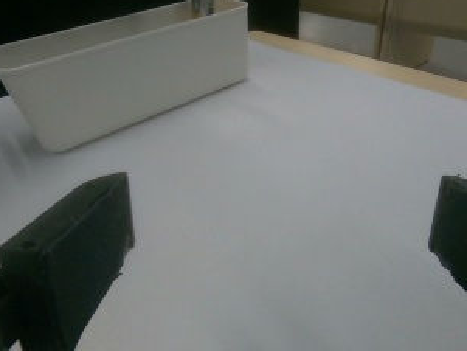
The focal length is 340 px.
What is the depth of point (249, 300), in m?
0.207
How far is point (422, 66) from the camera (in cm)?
216.3
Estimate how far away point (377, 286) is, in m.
0.207
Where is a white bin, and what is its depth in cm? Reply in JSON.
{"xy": [93, 76], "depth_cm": 33.1}
